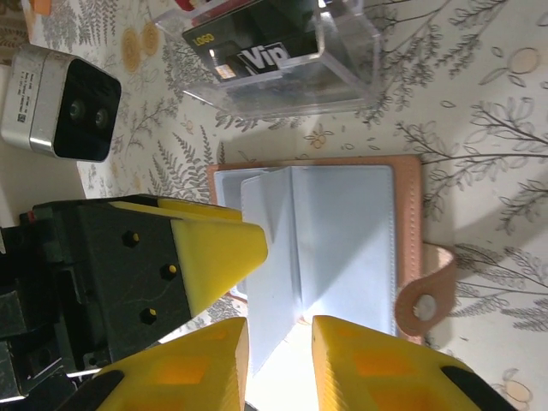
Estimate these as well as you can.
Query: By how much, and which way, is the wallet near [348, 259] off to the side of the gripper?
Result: 37 millimetres right
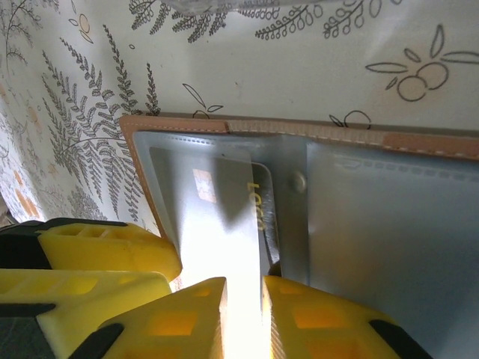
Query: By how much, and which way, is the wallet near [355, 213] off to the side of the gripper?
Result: 29 millimetres right
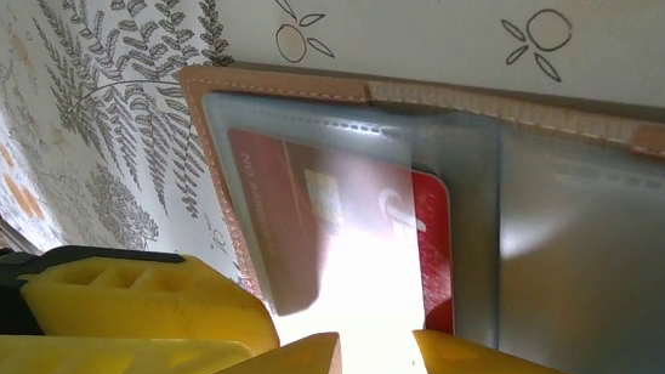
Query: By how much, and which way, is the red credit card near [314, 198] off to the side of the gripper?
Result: 13 millimetres left
